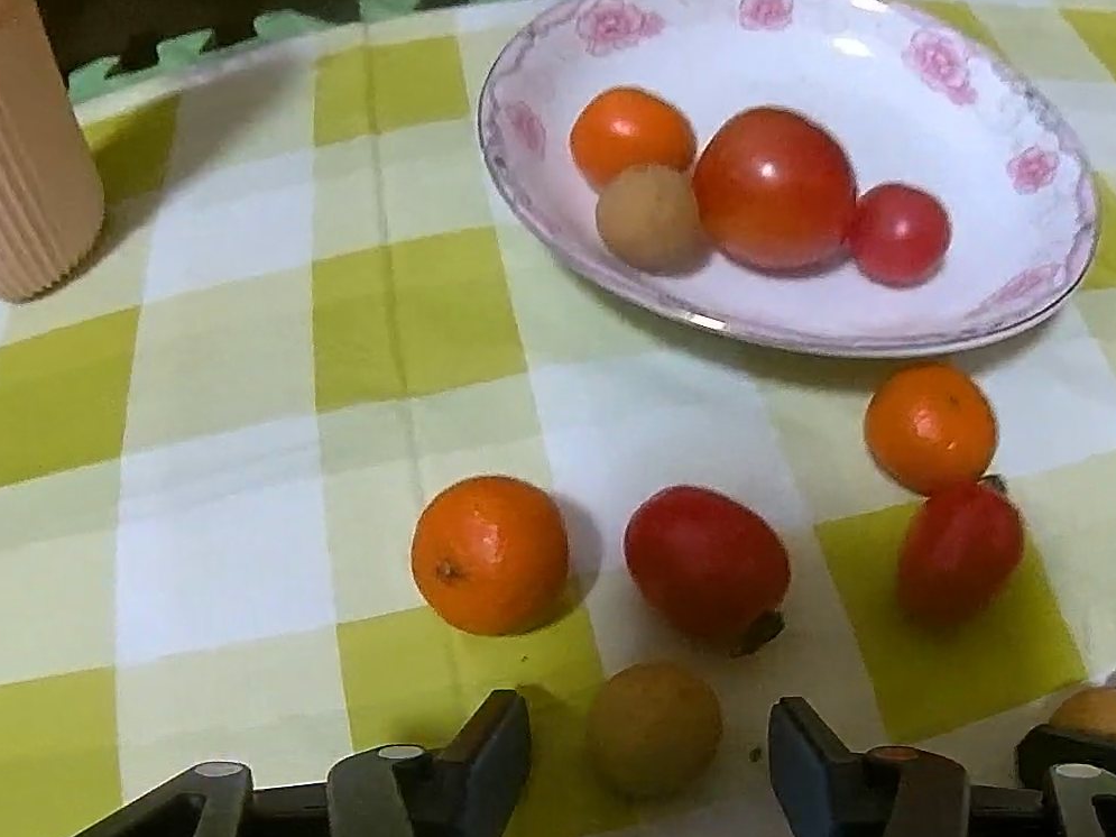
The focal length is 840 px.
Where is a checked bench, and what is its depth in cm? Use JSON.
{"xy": [232, 394], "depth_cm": 20.0}
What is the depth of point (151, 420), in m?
0.194
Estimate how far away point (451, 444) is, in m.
0.199
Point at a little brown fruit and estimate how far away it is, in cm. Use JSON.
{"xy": [655, 730], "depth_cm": 15.4}
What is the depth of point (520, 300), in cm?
22.1
